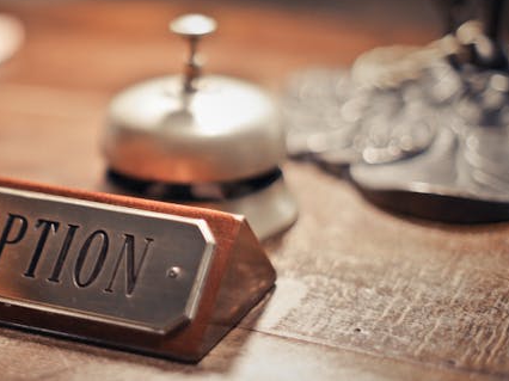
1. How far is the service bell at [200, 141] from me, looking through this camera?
Approximately 54.9cm.
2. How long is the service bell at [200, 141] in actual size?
Approximately 8.2cm.
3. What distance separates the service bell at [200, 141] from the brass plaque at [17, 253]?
Approximately 8.9cm.
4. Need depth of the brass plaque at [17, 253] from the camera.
Approximately 51.0cm.
